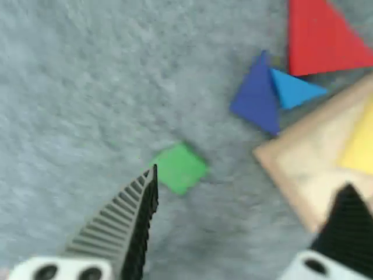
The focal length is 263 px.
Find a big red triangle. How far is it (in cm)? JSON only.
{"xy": [320, 38], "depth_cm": 18.6}
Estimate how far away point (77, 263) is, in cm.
7.0
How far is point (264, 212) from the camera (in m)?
0.250
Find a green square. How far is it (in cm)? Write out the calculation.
Pixel: (179, 168)
Opposite edges: (162, 151), (195, 184)
Apparent size = √((195 − 162)² + (184 − 151)²) = 47 px
Real size ≈ 3.9 cm
Depth = focal length × real size ÷ apparent size = 263 × 3.9 ÷ 47 = 21.8 cm
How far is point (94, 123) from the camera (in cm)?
20.3
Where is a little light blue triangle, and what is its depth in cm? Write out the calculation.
Pixel: (294, 90)
Opposite edges: (287, 108), (299, 79)
Apparent size = √((299 − 287)² + (108 − 79)²) = 31 px
Real size ≈ 2.3 cm
Depth = focal length × real size ÷ apparent size = 263 × 2.3 ÷ 31 = 19.5 cm
